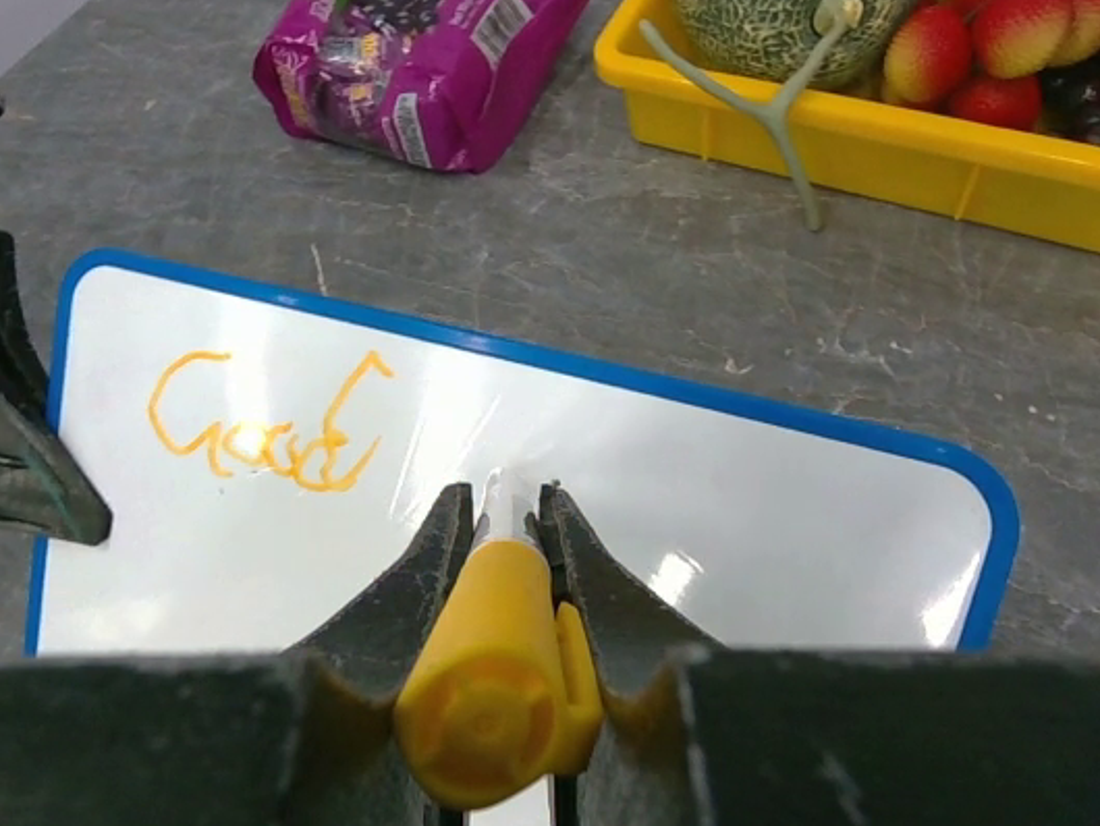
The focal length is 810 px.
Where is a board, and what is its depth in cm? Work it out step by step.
Position in the image: (266, 434)
Edge pixels: (72, 452), (1016, 543)
Size in pixels = √((1016 − 72)² + (543 − 452)²) = 948 px
Physical size ≈ 29.0 cm
Depth = focal length × physical size ÷ size in pixels = 810 × 29.0 ÷ 948 = 24.8 cm
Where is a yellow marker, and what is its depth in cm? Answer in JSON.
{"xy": [497, 710], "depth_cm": 6.7}
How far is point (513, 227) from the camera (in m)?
0.436
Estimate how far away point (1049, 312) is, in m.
0.357
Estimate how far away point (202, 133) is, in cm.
52.4
